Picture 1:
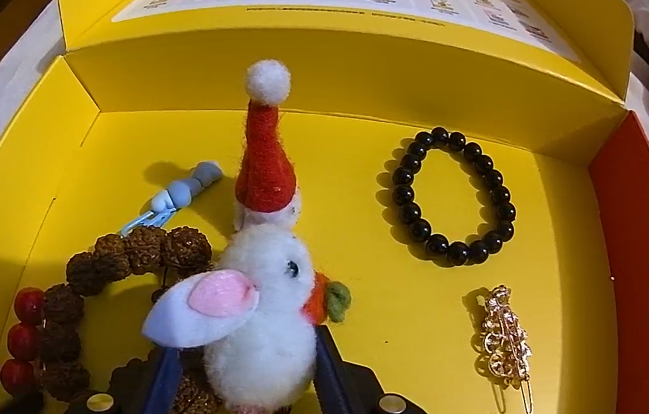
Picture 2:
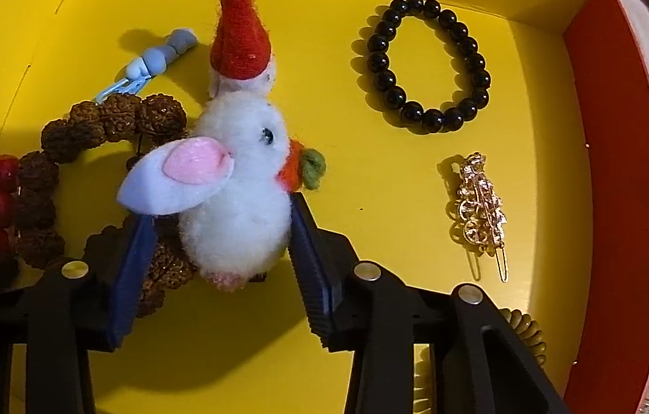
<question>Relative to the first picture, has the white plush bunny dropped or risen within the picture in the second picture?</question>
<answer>Risen</answer>
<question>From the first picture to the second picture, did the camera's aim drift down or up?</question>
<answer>Down</answer>
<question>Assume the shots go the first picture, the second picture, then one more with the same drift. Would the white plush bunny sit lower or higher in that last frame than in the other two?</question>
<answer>Higher</answer>
